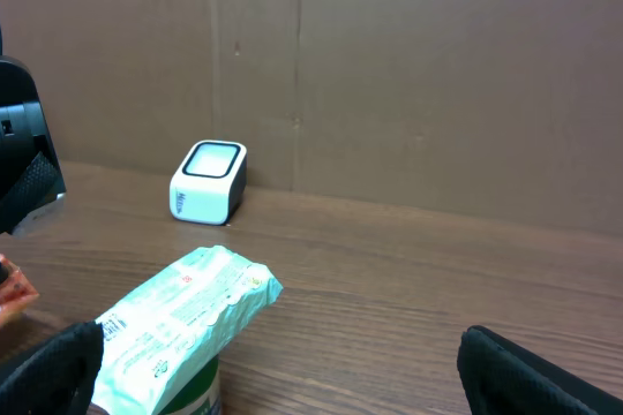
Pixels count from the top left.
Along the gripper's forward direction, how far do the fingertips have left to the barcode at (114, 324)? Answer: 8.2 centimetres
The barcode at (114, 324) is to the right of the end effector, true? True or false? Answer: false
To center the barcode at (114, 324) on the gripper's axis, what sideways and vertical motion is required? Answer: 9.0 centimetres left; 6.9 centimetres down
